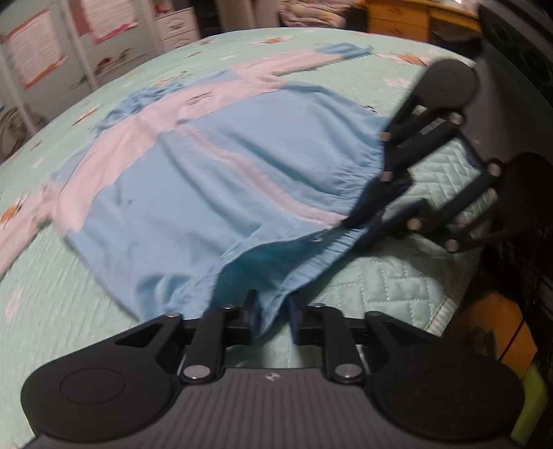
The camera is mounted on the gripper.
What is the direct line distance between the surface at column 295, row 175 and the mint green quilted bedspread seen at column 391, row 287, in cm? My estimate is 12.9 cm.
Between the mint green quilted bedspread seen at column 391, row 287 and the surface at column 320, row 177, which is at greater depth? The more distant is the surface at column 320, row 177.
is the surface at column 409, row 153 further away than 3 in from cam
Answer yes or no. Yes
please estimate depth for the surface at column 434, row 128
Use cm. It's about 13.7 cm away.
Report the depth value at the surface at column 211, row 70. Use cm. Roughly 57.7 cm from the viewpoint.
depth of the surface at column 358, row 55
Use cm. 51.9 cm.
